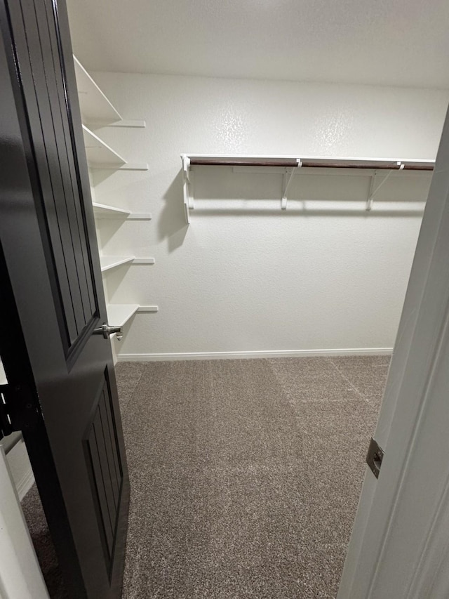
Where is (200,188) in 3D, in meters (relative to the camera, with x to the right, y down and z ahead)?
(-0.22, -0.99, 2.19)

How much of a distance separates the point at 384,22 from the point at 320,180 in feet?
3.21

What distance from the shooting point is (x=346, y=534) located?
1142mm

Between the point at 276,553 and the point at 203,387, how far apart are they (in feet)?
3.99

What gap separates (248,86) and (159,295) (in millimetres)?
1949

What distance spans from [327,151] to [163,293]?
1976 mm

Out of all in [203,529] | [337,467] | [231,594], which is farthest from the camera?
[337,467]

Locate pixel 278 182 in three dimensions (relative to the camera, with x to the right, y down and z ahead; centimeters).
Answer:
(48, -105, 221)

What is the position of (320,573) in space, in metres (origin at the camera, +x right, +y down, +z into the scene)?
(0.40, 1.13, 1.01)

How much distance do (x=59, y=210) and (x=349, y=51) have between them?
7.07ft

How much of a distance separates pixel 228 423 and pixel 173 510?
2.08 feet

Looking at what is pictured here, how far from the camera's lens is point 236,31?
146cm

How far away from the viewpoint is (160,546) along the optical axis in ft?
3.56

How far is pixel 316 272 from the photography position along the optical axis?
2477 millimetres

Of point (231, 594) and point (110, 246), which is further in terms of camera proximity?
point (110, 246)

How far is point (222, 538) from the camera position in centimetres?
112

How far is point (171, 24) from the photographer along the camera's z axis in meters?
1.41

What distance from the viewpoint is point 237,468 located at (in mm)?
1448

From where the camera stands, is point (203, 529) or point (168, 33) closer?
point (203, 529)

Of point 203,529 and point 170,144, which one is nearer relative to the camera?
point 203,529

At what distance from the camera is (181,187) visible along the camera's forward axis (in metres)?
2.19

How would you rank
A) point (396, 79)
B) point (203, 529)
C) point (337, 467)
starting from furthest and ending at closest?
point (396, 79)
point (337, 467)
point (203, 529)

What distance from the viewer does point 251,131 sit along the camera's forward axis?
6.89 ft
